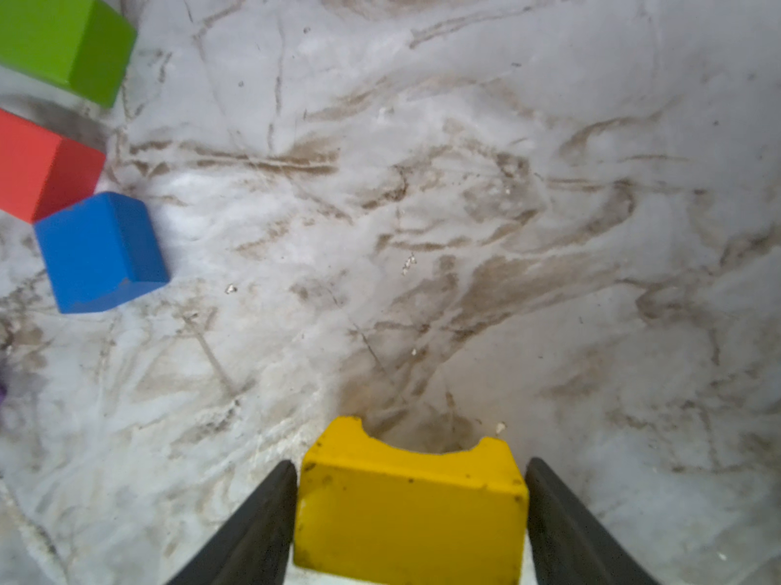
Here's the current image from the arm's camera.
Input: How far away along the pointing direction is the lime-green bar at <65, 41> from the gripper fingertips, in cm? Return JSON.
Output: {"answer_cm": 7.1}
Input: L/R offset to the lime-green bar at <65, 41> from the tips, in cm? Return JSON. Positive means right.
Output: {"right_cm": -11.3}
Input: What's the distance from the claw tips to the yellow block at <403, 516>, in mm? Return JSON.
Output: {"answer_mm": 15}
